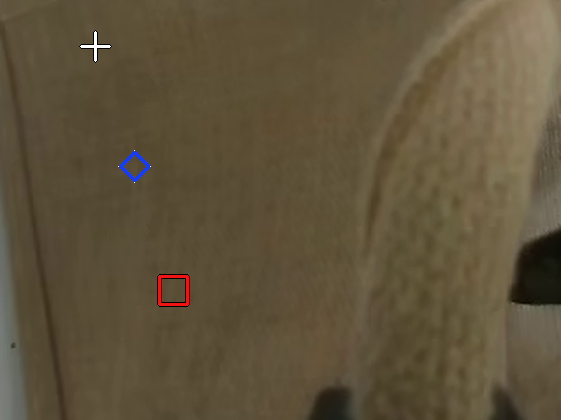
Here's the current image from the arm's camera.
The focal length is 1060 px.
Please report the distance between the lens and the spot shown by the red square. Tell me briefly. That's 419 mm.
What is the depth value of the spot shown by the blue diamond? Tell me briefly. Its depth is about 432 mm.
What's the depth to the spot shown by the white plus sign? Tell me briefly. The camera is 440 mm from the spot shown by the white plus sign.
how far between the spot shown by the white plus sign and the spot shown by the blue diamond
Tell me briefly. Straight line: 52 mm.
